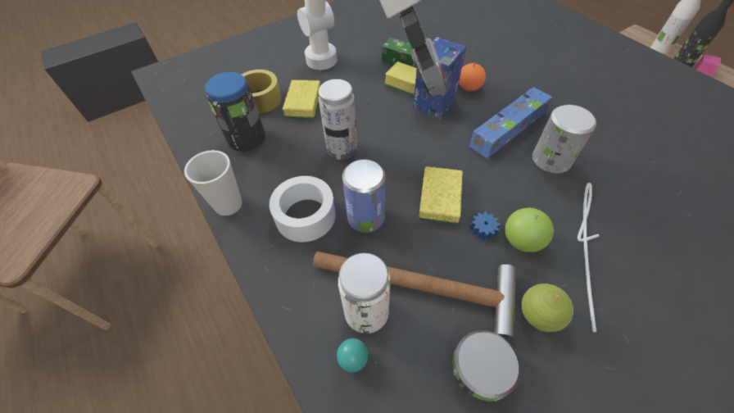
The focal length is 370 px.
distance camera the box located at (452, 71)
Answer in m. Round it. around 0.75 m
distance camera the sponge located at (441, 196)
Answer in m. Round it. around 0.66 m
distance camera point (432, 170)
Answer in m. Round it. around 0.70 m
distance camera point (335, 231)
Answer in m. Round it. around 0.65 m
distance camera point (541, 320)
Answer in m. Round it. around 0.51 m
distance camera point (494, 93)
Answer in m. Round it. around 0.86 m
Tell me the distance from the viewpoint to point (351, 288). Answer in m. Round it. around 0.45 m
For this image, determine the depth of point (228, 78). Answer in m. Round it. around 0.69 m
